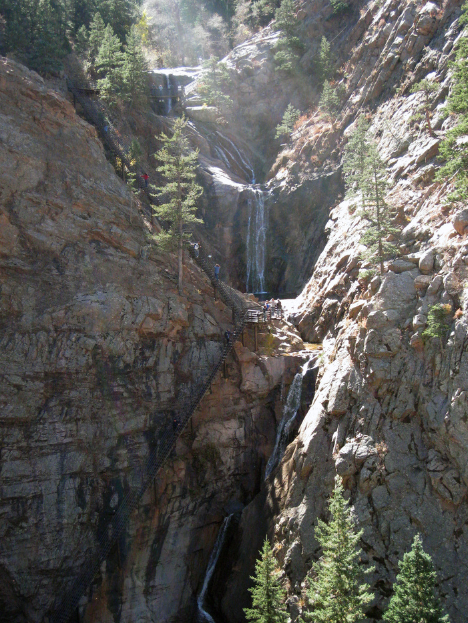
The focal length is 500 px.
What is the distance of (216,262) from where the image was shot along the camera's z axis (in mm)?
37242

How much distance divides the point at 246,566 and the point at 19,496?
10.1 meters

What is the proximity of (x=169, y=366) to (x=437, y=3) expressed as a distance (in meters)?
28.6

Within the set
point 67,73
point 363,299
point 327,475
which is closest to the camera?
point 327,475

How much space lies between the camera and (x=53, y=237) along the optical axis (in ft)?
79.3

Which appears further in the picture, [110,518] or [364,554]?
[110,518]

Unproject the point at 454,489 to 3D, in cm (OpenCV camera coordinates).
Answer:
(705, 570, 1593)

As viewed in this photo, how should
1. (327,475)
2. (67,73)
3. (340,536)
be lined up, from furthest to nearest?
1. (67,73)
2. (327,475)
3. (340,536)

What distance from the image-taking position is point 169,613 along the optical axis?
871 inches

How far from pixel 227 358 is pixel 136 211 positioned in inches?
372

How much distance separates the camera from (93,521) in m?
22.0

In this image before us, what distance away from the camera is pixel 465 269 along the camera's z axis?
724 inches

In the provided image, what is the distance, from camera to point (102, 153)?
2799 cm

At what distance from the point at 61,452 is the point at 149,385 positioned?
4.98 m

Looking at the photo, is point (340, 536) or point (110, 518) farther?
point (110, 518)

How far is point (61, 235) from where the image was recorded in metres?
24.4

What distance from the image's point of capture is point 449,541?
15.5 m

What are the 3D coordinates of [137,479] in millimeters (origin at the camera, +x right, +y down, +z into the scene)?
(-4488, 7874, 23298)

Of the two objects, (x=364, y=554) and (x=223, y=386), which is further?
(x=223, y=386)

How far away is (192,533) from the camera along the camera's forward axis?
2359 centimetres

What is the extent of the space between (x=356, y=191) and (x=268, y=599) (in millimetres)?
23415

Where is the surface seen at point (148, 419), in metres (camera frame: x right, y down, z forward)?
(-4.12, 5.24, 24.13)

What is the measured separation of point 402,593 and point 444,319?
931 centimetres
